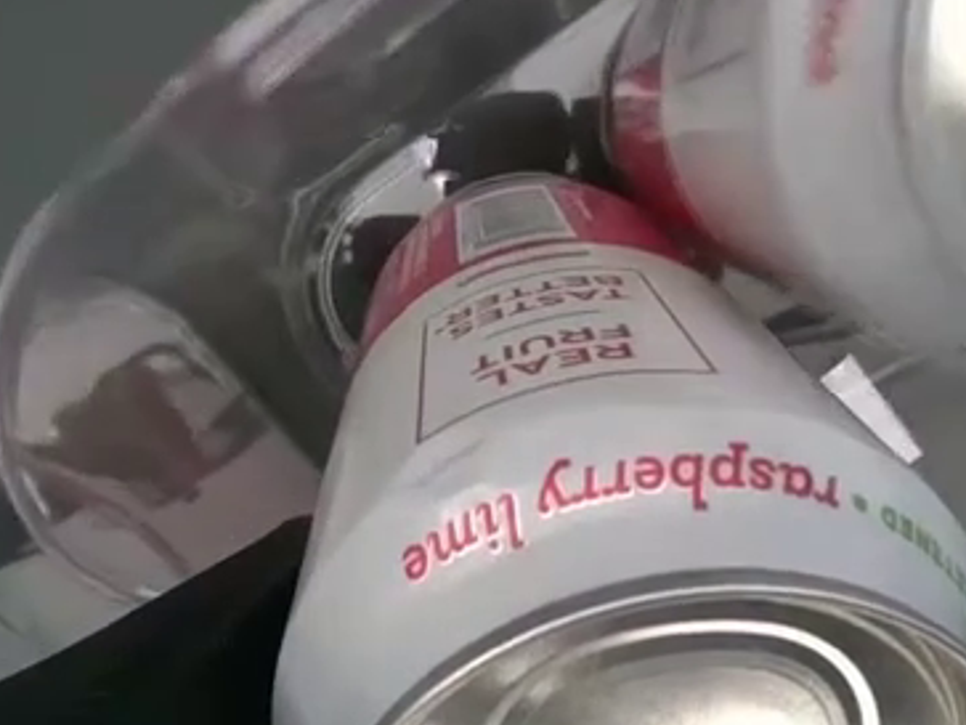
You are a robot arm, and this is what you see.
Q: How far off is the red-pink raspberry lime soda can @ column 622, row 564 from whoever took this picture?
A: 6 centimeters.
